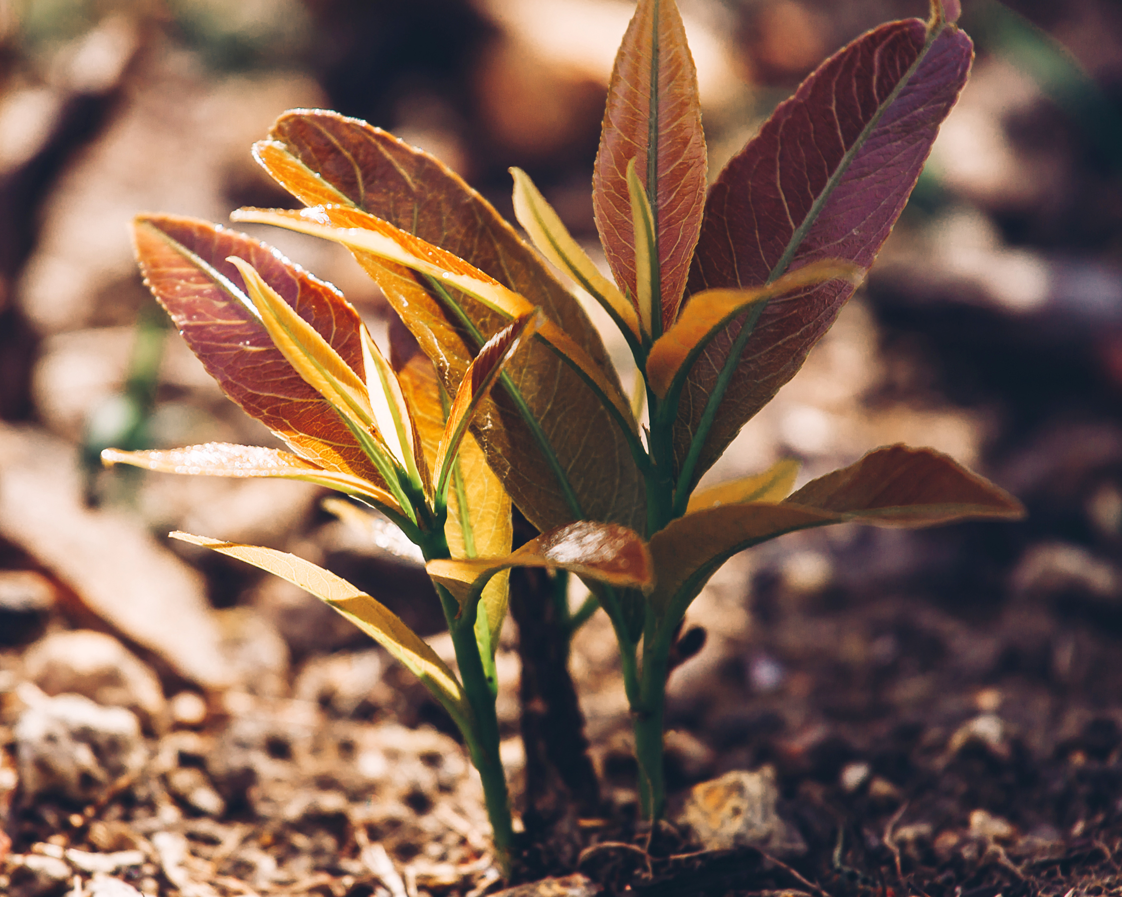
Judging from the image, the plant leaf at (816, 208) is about 59 millimeters long.
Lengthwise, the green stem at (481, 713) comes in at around 44 millimeters.
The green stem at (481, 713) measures 4 millimeters across.
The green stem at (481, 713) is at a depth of 145 millimeters.
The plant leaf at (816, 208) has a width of 20 millimeters.
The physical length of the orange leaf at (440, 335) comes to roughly 64 millimeters.
